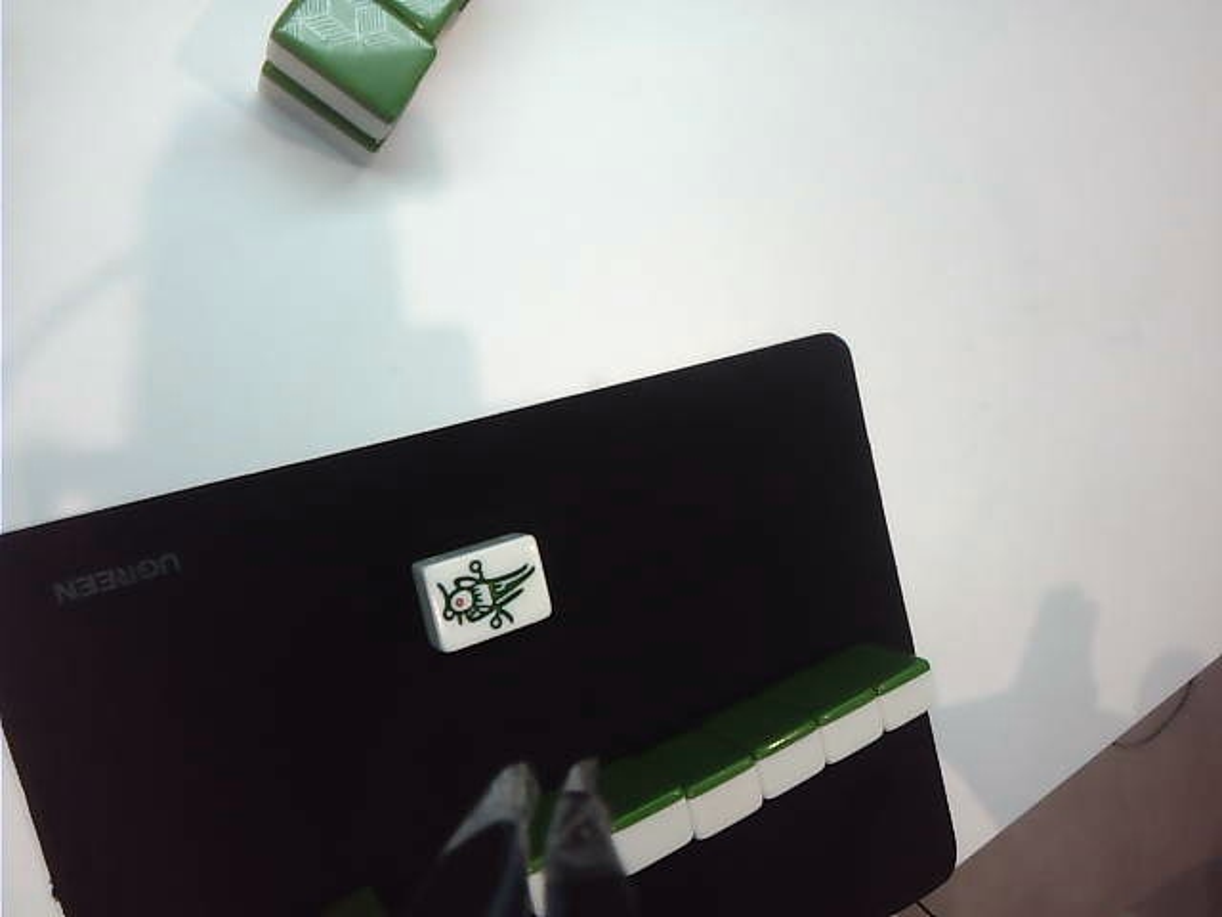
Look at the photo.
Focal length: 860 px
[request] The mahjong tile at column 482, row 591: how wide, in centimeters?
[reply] 4.6 cm
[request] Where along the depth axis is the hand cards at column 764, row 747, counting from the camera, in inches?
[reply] 13.7 in
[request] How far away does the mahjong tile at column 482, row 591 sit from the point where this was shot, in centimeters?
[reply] 31.5 cm
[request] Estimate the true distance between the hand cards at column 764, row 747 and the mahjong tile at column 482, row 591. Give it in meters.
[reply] 0.131 m
